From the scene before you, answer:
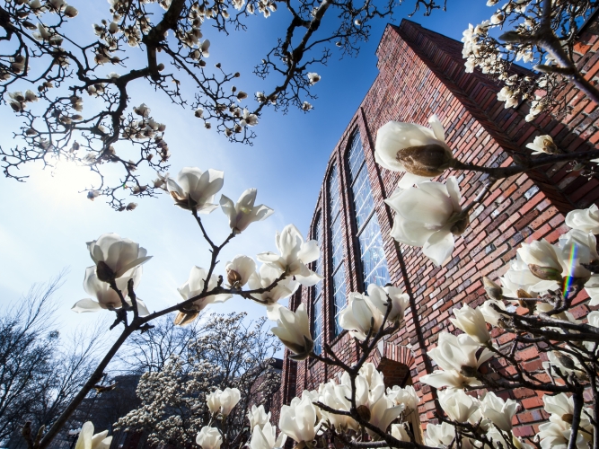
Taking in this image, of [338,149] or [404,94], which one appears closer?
[404,94]

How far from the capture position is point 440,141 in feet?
2.34

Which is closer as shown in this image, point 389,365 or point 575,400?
point 575,400

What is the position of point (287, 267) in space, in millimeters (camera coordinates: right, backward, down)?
(-38, -1021, 145)

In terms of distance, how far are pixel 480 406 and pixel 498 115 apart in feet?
9.70

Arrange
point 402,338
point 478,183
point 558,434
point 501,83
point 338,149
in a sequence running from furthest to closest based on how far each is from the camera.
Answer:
point 338,149
point 501,83
point 402,338
point 478,183
point 558,434

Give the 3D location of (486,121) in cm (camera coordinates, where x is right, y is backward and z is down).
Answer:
(193, -304, -106)

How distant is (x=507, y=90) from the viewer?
2329 millimetres

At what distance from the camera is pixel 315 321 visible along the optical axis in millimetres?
7749

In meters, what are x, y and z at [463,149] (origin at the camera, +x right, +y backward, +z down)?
(1.72, -3.09, -0.78)

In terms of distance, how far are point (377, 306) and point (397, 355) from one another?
2875 mm

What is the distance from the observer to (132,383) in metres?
21.7

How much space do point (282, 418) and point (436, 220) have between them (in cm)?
97

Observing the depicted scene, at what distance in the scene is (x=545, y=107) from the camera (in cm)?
229

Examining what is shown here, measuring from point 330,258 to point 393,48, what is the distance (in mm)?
4741

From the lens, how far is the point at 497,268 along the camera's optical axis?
2419mm

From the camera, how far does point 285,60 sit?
4100 mm

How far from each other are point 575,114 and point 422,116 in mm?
1830

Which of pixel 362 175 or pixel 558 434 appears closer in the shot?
pixel 558 434

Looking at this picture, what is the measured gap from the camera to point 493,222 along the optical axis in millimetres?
2606

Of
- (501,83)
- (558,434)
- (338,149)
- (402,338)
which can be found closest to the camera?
(558,434)

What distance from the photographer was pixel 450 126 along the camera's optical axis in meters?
3.38

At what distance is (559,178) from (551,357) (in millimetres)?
1807
